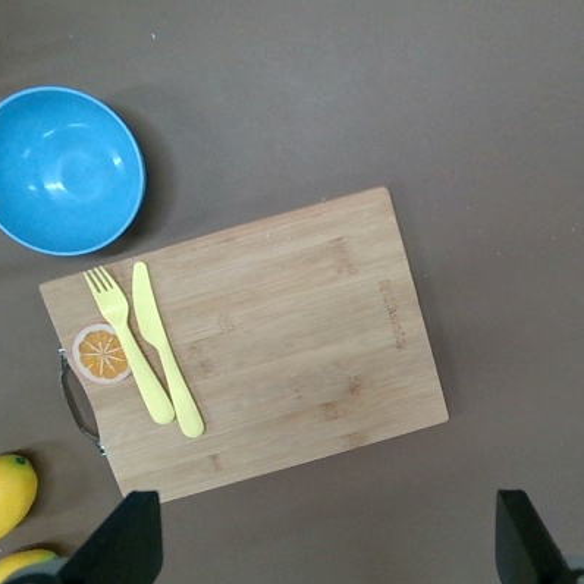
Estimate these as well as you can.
What's the straight-line gap from fingertip to the rectangular wooden cutting board seen at [291, 310]? 14.8 inches
What's the straight-line gap from fingertip to the orange seen at [99, 354]? 17.0 inches
